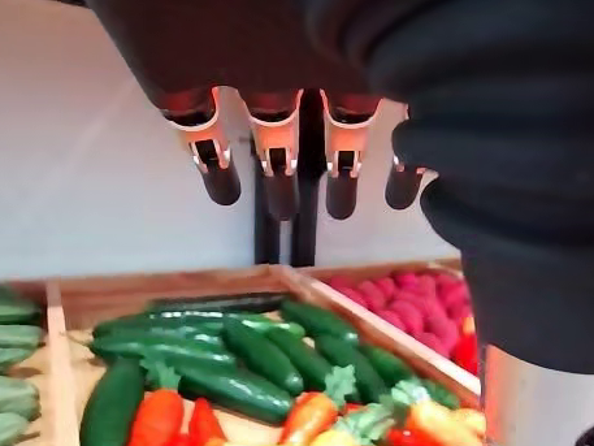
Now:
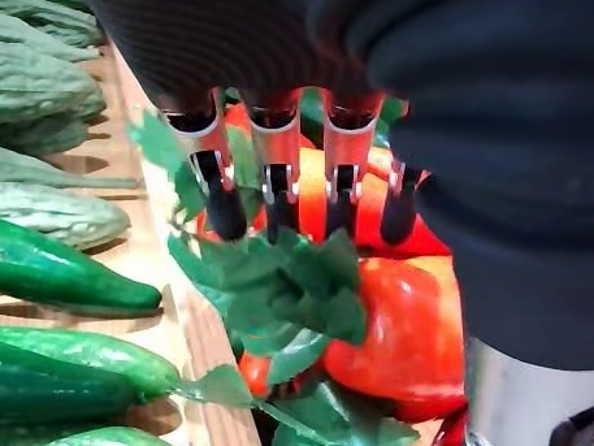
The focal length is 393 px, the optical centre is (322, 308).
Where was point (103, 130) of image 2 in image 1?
[34, 428]
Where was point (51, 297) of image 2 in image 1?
out of view
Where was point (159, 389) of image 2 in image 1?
out of view
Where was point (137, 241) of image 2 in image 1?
out of view
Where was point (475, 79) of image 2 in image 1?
on the gripper
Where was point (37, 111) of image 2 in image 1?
out of view
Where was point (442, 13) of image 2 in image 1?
on the gripper
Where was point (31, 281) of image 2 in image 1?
out of view
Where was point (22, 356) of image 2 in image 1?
out of view
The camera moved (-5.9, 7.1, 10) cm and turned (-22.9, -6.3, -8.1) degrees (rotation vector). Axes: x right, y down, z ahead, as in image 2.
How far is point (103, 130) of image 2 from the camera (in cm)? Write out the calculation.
Same point in image 1: (34, 428)
Lens distortion: small
With the camera's turn undone = (34, 428) rotated by (22.9, 6.3, 8.1) degrees = (98, 230)
Parallax in y = 230 - 130 = 100 px
Pixels from centre = 230 - 308 = -78 px
Depth = (focal length * move down - pixels from centre * move ahead) / parallax = (393 * 7.1 - (-78) * 10) / 100 = (2790.3 - (-780)) / 100 = 3570.3 / 100 = 35.7 cm
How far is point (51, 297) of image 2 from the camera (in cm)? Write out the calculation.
Same point in image 1: out of view, so can't triangulate
Depth ~ 20.0 cm
